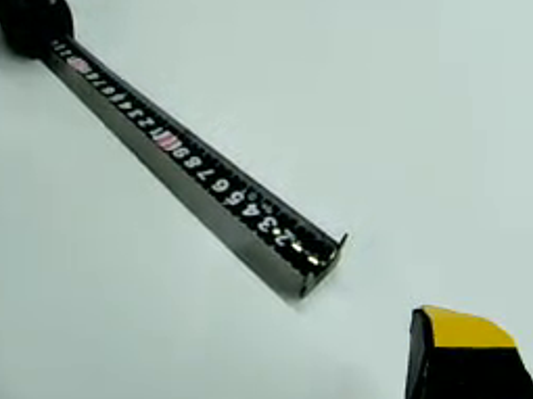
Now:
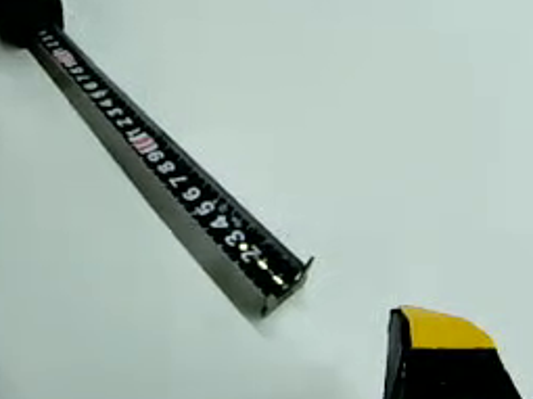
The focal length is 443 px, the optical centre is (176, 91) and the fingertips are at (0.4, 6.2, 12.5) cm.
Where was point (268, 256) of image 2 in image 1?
[301, 238]
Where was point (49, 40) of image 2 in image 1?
[61, 49]
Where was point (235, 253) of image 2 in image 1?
[269, 238]
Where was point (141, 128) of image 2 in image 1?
[163, 127]
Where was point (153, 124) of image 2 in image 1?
[176, 122]
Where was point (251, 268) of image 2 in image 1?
[287, 251]
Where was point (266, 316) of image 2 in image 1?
[304, 296]
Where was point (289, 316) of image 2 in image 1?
[324, 296]
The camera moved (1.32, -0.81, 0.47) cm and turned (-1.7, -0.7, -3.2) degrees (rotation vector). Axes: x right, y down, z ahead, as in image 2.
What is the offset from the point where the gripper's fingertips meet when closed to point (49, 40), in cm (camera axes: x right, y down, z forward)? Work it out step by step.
Same point in image 1: (61, 49)
Lens distortion: too large to triangulate
Estimated depth ≈ 30.4 cm
Right of the camera ≈ -9.0 cm
Down from the camera ≈ -3.6 cm
Offset = (right, down, depth) - fingertips = (-9.0, -3.6, 30.4) - (0.4, 6.2, 12.5) = (-9.4, -9.8, 17.9) cm
If I closed now, would that point be between the fingertips? no
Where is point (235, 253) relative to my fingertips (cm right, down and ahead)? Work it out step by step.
Same point in image 1: (269, 238)
Lens distortion: small
Corrected for the turn = (269, 238) rotated by (1.7, 0.7, 3.2) degrees = (266, 229)
Parallax in x = 266 - 235 = 31 px
Pixels from centre = 266 - 176 = 90 px
Depth = (focal length * move right - pixels from centre * move ahead) / parallax = (443 * 1.32 - 90 * 0.47) / 31 = (584.76 - 42.3) / 31 = 542.46 / 31 = 17.5 cm
Right of the camera ≈ 2.4 cm
Down from the camera ≈ 6.8 cm
Offset = (right, down, depth) - fingertips = (2.4, 6.8, 17.5) - (0.4, 6.2, 12.5) = (2.0, 0.6, 5.0) cm
If I closed now, would that point be between the fingertips? no
